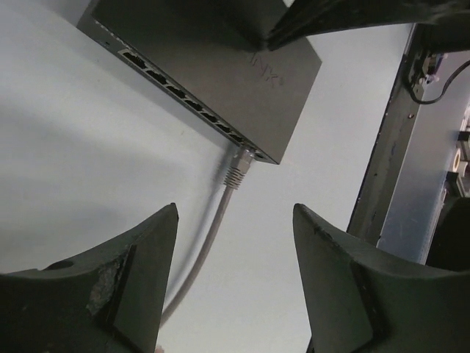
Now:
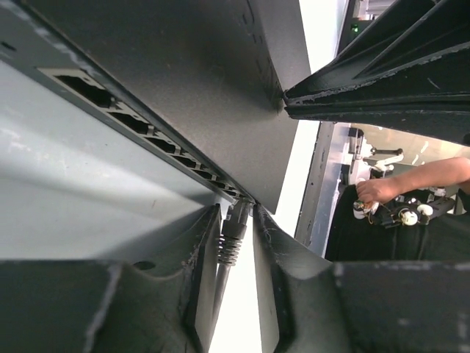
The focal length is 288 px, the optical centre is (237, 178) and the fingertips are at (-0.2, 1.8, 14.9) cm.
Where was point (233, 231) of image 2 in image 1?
[235, 164]
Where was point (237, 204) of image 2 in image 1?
[242, 147]
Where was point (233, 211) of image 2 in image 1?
[239, 152]
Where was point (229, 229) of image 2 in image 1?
[233, 162]
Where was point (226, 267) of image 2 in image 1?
[229, 188]
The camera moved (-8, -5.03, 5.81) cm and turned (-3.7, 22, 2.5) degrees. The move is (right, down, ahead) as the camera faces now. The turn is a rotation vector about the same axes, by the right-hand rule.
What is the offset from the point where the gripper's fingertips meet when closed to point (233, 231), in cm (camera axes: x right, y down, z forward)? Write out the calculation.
Same point in image 1: (235, 164)
Lens distortion: small
Corrected for the turn = (235, 164) rotated by (3.7, -22, -2.5) degrees = (117, 146)
Shift in x = 117 - 233 = -116 px
Pixels from centre = 117 - 237 = -120 px
Depth = (focal length * move right - pixels from centre * move ahead) / shift = (288 * (-8) - (-120) * 5.81) / (-116) = (-2304 - (-697.2)) / (-116) = -1606.8 / (-116) = 13.9 cm
Right of the camera = (x - centre x) * depth / focal length = (233 - 237) * 13.9 / 288 = -0.2 cm
Down from the camera = (y - centre y) * depth / focal length = (231 - 178) * 13.9 / 288 = 2.6 cm
Offset = (right, down, depth) - fingertips = (-0.2, 2.6, 13.9) - (-0.2, 1.8, 14.9) = (0.0, 0.8, -1.0) cm
Between the fingers? yes
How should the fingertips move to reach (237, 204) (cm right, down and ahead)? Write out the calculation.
Same point in image 1: (242, 147)
Lens distortion: small
Corrected for the turn = (242, 147) rotated by (3.7, -22, -2.5) degrees = (124, 127)
Shift in x = 124 - 237 = -113 px
Pixels from centre = 124 - 237 = -113 px
Depth = (focal length * move right - pixels from centre * move ahead) / shift = (288 * (-8) - (-113) * 5.81) / (-113) = (-2304 - (-656.53)) / (-113) = -1647.47 / (-113) = 14.6 cm
Right of the camera = (x - centre x) * depth / focal length = (237 - 237) * 14.6 / 288 = 0.0 cm
Down from the camera = (y - centre y) * depth / focal length = (204 - 178) * 14.6 / 288 = 1.3 cm
Offset = (right, down, depth) - fingertips = (0.0, 1.3, 14.6) - (-0.2, 1.8, 14.9) = (0.2, -0.5, -0.3) cm
Between the fingers? yes
